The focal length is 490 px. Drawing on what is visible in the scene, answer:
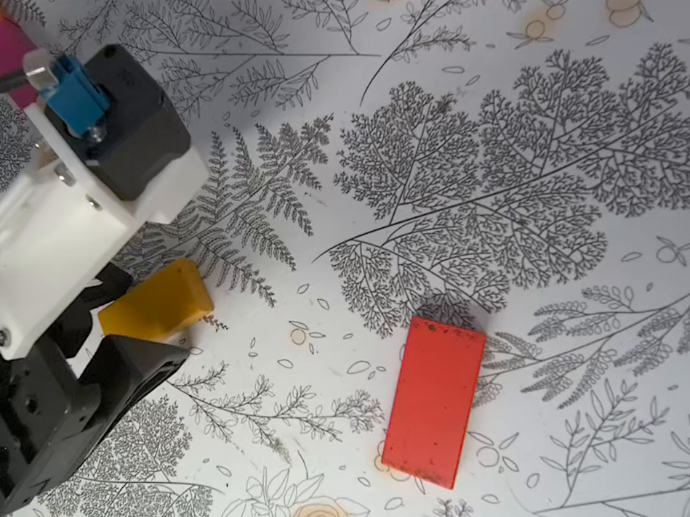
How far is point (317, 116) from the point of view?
0.243 metres

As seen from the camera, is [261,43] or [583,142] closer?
[583,142]

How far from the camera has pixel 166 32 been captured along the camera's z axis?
0.881ft

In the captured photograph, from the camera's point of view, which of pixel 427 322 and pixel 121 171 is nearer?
pixel 121 171

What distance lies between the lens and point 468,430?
0.217 metres

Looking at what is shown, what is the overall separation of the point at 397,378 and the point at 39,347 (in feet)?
0.485

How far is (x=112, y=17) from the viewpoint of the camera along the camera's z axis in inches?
10.98

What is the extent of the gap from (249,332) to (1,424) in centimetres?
11.9

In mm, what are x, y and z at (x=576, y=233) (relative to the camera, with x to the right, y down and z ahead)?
(88, -8, 214)

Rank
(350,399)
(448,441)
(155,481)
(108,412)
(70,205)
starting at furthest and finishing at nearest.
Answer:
(155,481)
(350,399)
(448,441)
(108,412)
(70,205)

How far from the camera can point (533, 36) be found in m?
0.224

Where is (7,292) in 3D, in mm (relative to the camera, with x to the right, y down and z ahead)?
(-111, 10, 143)

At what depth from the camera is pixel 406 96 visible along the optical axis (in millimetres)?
234

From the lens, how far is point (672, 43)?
212mm

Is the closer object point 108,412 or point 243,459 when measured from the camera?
point 108,412

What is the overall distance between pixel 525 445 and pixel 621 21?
16.0 cm

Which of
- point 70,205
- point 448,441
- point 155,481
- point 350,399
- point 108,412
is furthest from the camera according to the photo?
point 155,481

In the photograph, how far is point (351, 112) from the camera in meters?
0.239

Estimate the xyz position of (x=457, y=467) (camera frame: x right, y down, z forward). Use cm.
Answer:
(4.3, 7.8, 20.3)

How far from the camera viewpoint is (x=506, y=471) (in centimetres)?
21.2

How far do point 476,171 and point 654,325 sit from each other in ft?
0.278

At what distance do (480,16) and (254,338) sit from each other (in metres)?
0.169

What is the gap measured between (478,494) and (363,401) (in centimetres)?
5.8
